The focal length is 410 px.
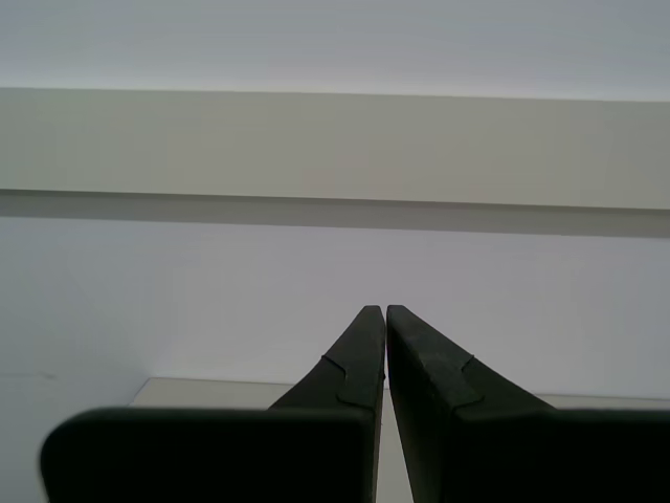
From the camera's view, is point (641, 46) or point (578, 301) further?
point (578, 301)

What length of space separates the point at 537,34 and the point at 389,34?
165 mm

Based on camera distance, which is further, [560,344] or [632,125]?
[560,344]

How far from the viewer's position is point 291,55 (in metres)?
0.465

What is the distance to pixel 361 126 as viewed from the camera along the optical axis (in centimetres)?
44.5

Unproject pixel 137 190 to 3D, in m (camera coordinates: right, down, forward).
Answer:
(-0.238, -0.077, 0.475)

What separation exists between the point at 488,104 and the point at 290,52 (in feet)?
0.744

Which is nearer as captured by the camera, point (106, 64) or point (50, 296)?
point (106, 64)

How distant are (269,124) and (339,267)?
0.206m

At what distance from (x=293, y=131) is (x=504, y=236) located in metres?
0.300

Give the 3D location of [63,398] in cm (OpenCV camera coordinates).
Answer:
(-40.4, 20.5, 59.1)

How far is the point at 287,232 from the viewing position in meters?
0.542

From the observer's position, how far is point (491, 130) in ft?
1.462

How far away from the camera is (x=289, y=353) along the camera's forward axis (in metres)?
0.598

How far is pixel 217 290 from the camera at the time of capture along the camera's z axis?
0.569 metres

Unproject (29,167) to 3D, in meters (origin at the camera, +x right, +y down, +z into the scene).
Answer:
(-0.360, -0.103, 0.470)

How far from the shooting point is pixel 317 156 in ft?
1.500

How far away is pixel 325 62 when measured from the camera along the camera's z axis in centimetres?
46.7

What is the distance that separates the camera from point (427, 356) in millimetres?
74

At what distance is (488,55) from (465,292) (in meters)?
0.296

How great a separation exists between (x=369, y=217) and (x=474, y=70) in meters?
0.210
